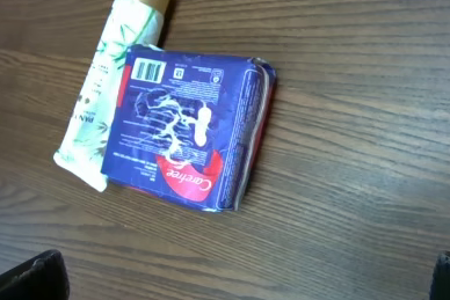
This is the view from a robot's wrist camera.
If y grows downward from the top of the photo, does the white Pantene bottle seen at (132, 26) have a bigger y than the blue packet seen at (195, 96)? no
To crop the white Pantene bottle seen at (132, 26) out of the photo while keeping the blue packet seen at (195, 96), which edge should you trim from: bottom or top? top
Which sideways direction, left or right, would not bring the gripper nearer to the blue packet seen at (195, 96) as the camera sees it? right
